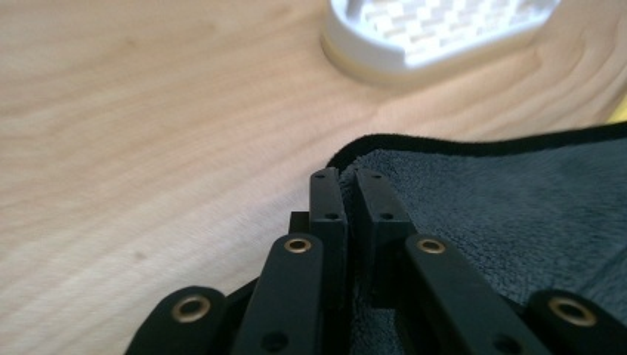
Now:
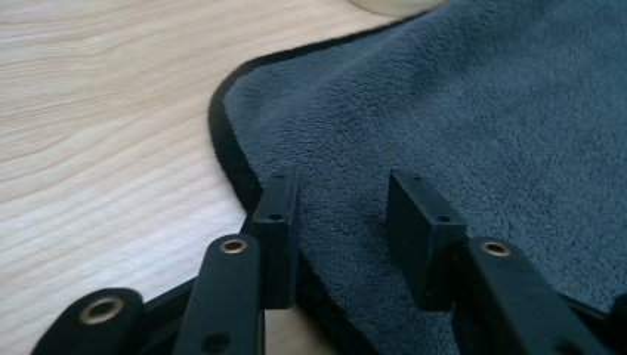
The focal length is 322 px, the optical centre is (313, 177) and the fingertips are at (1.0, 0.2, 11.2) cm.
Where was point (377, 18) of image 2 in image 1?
[364, 89]
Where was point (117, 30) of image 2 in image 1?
[69, 101]
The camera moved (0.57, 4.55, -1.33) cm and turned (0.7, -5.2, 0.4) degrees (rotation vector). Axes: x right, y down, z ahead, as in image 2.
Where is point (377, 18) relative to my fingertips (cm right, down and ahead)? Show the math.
Match in image 1: (364, 89)
Lens distortion: small
With the camera's turn undone = (364, 89) rotated by (-0.7, 5.2, -0.4) degrees = (394, 91)
Shift in y = 91 − 18 = 73 px
Pixels from centre = 91 − 177 = -86 px
Depth = (focal length × move down − pixels from centre × move ahead) / shift = (322 × 4.55 − (-86) × (-1.33)) / 73 = (1465.1 − 114.38) / 73 = 1350.72 / 73 = 18.5 cm
Right of the camera = (x − centre x) × depth / focal length = (377 − 313) × 18.5 / 322 = 3.7 cm
Down from the camera = (y − centre y) × depth / focal length = (18 − 177) × 18.5 / 322 = -9.1 cm
From the fingertips = (right, down, depth) − fingertips = (3.7, -9.1, 18.5) − (1.0, 0.2, 11.2) = (2.7, -9.3, 7.3) cm
If I closed now, would that point be between the fingertips? no
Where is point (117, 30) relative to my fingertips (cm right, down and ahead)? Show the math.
Match in image 1: (69, 101)
Lens distortion: small
With the camera's turn undone = (69, 101) rotated by (-0.7, 5.2, -0.4) degrees = (112, 111)
Shift in y = 111 − 30 = 81 px
Pixels from centre = 111 − 177 = -66 px
Depth = (focal length × move down − pixels from centre × move ahead) / shift = (322 × 4.55 − (-66) × (-1.33)) / 81 = (1465.1 − 87.78) / 81 = 1377.32 / 81 = 17.0 cm
Right of the camera ≈ -10.5 cm
Down from the camera ≈ -7.9 cm
From the fingertips = (right, down, depth) − fingertips = (-10.5, -7.9, 17.0) − (1.0, 0.2, 11.2) = (-11.5, -8.1, 5.8) cm
If I closed now, would that point be between the fingertips? no
